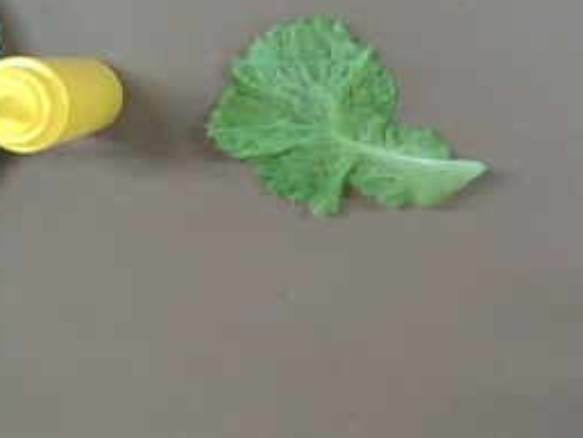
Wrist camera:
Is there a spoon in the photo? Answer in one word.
No
What distance separates the green lettuce leaf at (325, 121) from the camera? In centimeters, please. Number only.
56.0
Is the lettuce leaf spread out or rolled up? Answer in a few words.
Spread out flat
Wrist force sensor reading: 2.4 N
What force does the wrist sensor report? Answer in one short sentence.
The wrist sensor reports a force of 2.4 N.
So how far away from us is the surface at (66, 87) in this picture? In centimeters, please. Number only.
46.2
Straight-line distance, the surface at (66, 87) to the surface at (243, 196)? In centimeters, please. Number only.
16.4
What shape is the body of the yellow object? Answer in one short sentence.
The yellow object's body is cylindrical.
